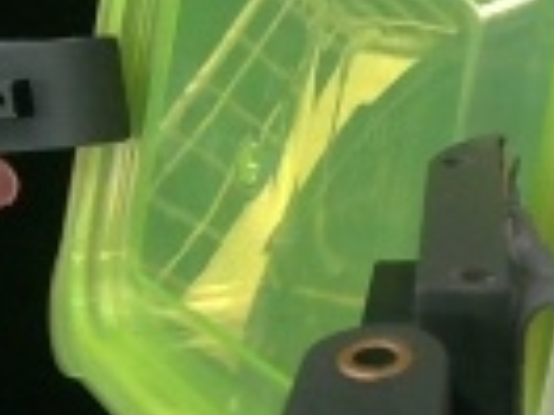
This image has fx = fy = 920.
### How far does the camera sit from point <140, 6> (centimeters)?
Around 21.5 centimeters.

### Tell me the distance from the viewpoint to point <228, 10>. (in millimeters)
Around 204 millimeters.

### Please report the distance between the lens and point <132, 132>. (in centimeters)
Around 22.6 centimeters.

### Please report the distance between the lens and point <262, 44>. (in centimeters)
Around 20.1 centimeters.

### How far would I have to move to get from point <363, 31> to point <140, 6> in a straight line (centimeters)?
Around 5.8 centimeters.

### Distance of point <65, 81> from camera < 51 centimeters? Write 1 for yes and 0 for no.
1

